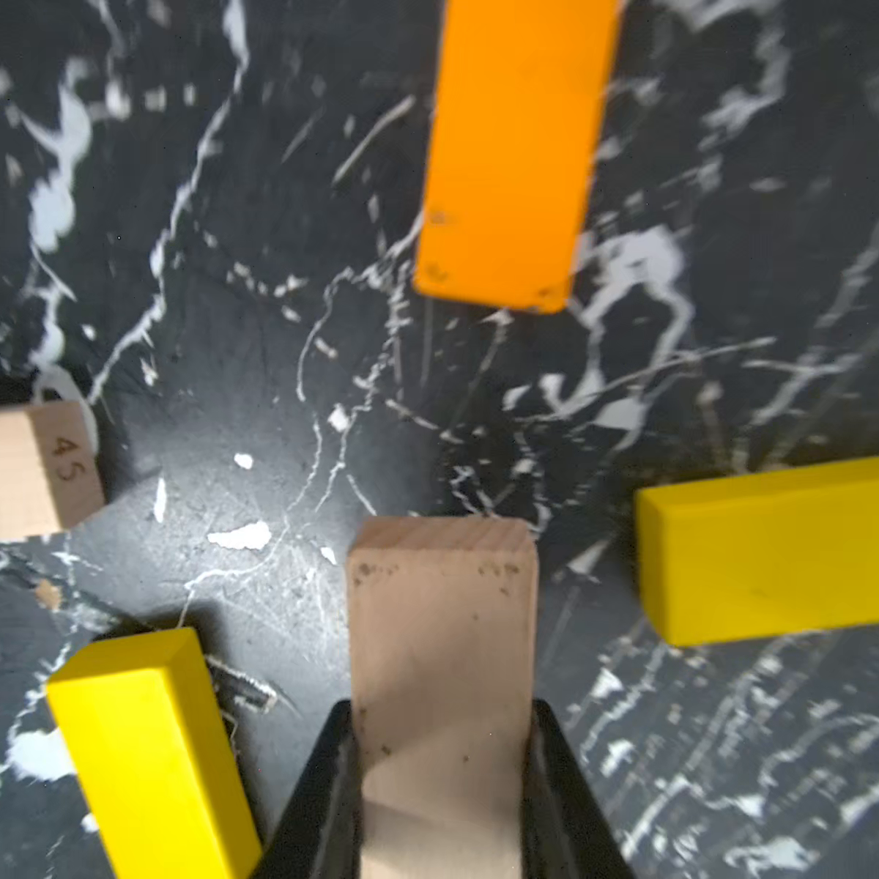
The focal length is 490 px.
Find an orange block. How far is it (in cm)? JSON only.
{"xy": [524, 56], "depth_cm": 8.2}
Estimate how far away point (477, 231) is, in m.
0.09
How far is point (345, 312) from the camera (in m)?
0.10
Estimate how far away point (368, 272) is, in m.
0.10
